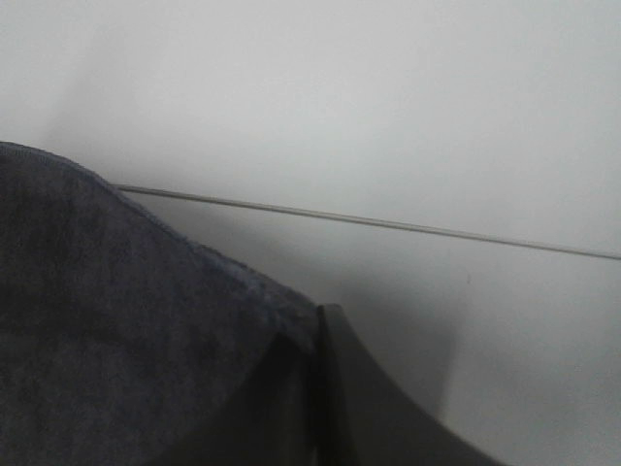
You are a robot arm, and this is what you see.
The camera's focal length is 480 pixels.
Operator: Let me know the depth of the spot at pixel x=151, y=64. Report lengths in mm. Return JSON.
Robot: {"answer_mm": 283}
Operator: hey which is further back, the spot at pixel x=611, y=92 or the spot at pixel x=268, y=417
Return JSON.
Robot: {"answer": "spot at pixel x=611, y=92"}
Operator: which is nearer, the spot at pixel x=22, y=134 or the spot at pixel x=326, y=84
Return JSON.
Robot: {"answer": "spot at pixel x=326, y=84"}
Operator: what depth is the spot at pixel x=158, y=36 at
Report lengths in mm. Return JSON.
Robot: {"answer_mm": 290}
